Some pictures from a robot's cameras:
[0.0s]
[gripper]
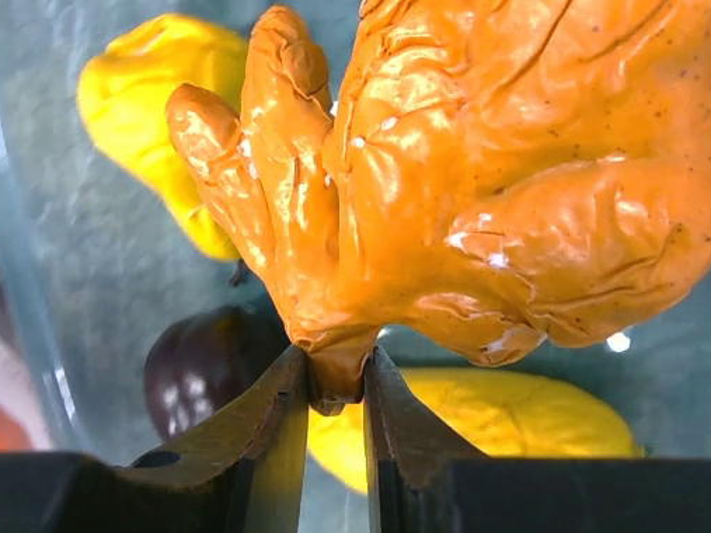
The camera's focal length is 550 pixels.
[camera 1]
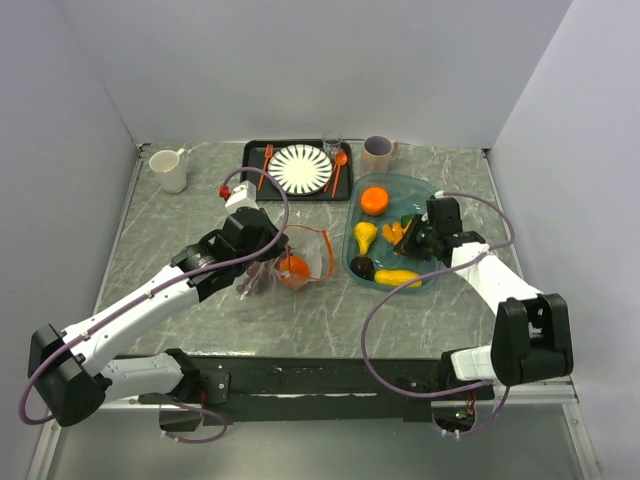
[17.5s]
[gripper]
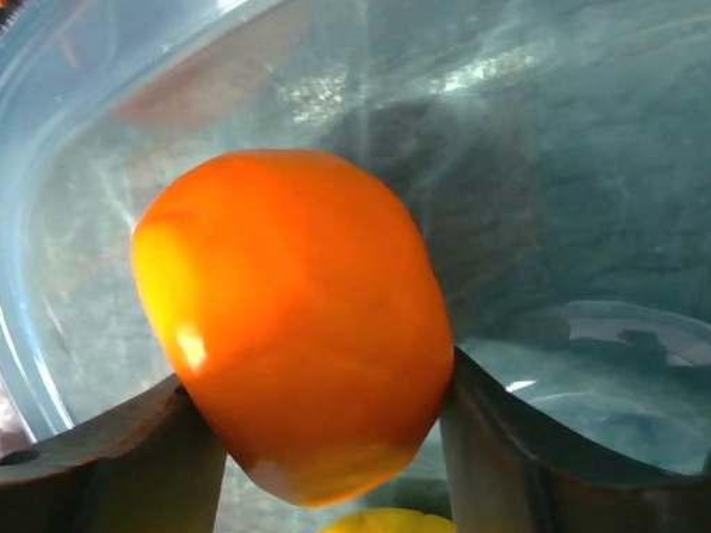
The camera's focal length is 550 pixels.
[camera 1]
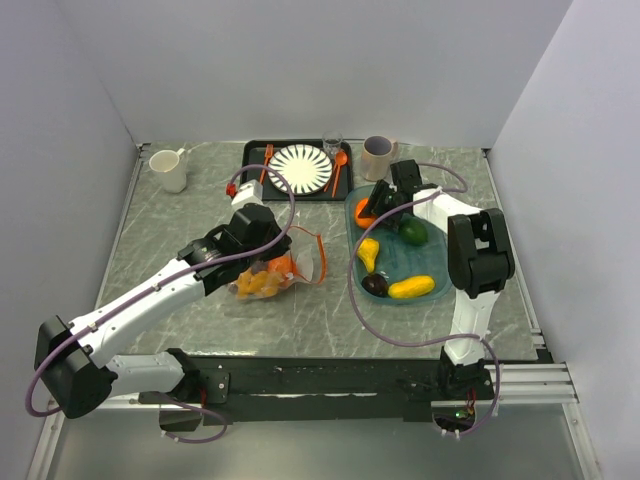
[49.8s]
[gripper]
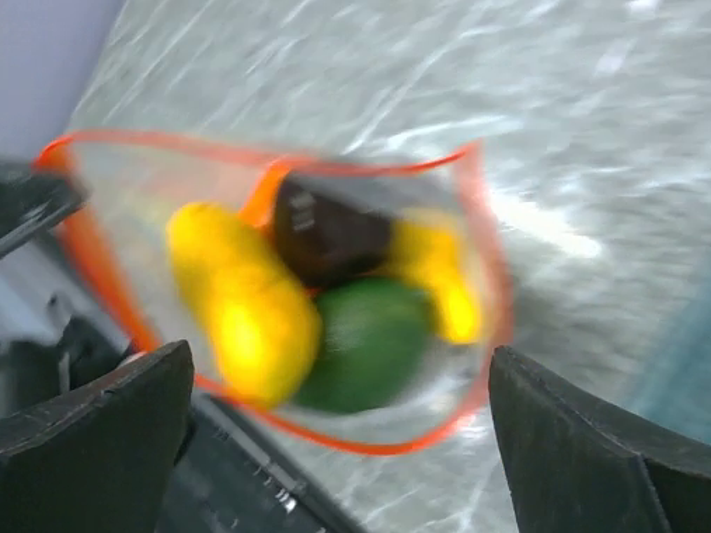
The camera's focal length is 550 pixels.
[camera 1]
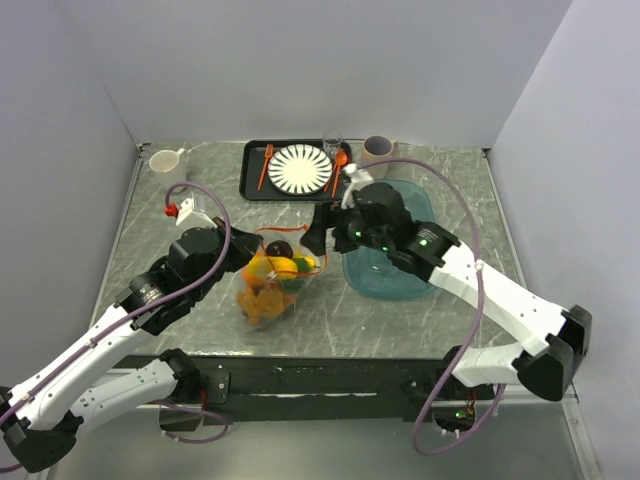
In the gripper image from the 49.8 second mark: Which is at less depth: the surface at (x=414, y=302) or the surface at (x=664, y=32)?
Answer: the surface at (x=414, y=302)
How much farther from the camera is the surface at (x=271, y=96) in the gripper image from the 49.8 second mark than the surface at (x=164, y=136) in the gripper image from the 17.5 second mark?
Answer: 0.315 meters
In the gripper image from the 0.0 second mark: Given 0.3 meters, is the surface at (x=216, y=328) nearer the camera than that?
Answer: yep
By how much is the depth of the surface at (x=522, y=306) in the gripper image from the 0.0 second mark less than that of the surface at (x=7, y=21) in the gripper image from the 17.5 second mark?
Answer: 0.100 meters
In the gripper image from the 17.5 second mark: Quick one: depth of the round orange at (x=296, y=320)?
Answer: 0.096 meters
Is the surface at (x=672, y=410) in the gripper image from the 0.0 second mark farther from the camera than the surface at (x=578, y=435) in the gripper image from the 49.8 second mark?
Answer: yep
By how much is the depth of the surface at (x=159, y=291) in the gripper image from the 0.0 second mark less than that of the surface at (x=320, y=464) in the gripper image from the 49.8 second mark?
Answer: 0.146 meters
